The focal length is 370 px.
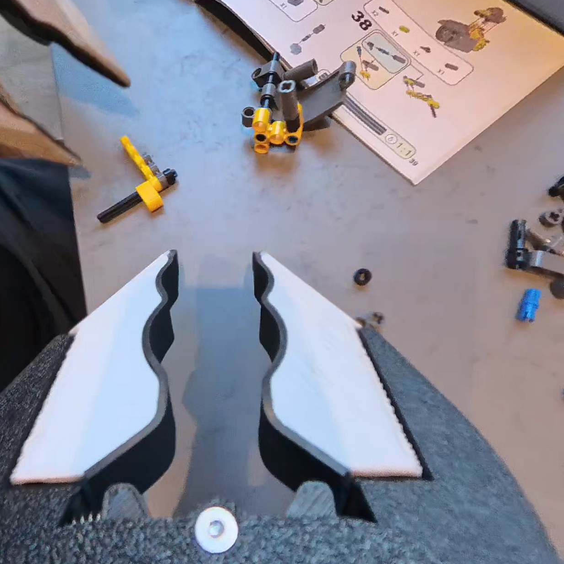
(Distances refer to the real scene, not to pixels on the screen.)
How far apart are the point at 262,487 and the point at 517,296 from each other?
0.141m

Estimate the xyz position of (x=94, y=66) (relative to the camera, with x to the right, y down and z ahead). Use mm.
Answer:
(-91, -101, 164)

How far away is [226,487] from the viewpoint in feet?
0.481

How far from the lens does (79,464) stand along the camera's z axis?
0.057 m

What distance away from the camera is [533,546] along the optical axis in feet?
0.198

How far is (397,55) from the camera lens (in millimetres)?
227

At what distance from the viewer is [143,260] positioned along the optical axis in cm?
17.5

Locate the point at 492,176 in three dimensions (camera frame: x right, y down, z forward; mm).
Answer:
(99, -51, 208)

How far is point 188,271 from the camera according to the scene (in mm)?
176

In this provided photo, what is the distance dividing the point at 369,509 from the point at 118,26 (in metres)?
0.283

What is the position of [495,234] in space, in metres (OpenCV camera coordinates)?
(0.095, -0.021, 0.197)

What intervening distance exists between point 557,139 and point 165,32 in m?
0.226

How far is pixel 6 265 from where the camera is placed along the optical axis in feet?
0.791

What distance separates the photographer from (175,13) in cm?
23.1

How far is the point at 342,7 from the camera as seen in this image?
0.227 meters
